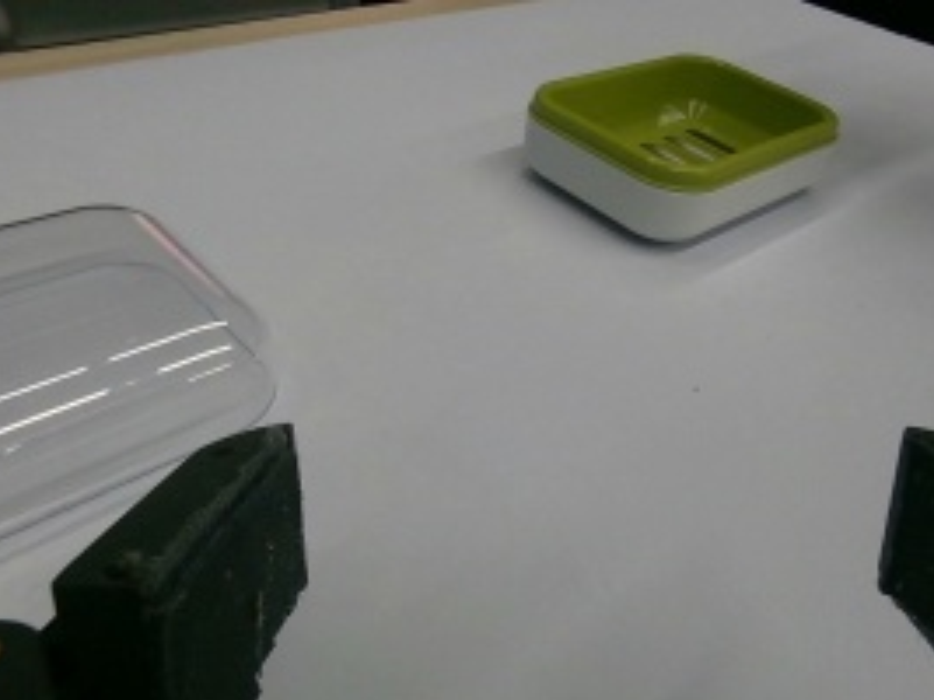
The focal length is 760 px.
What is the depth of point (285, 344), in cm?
24.2
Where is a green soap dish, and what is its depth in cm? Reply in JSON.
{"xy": [683, 141], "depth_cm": 37.3}
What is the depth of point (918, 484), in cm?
9.2
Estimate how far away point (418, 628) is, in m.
0.180
